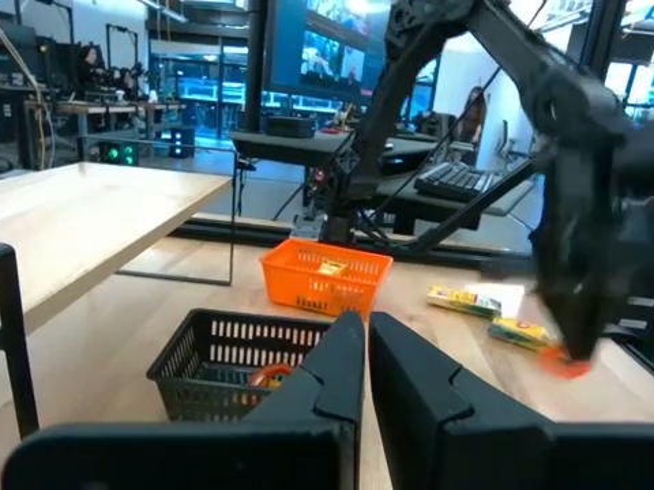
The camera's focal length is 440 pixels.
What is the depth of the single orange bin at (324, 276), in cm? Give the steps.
Real size ~ 14.9 cm
Opposite edges: (261, 266), (378, 289)
Apparent size = sqrt((378 - 261)**2 + (289 - 266)**2) = 119 px
Depth = focal length * real size / apparent size = 440 * 14.9 / 119 = 55.1 cm
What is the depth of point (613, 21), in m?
0.644
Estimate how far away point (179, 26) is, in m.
3.987
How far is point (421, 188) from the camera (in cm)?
102.5
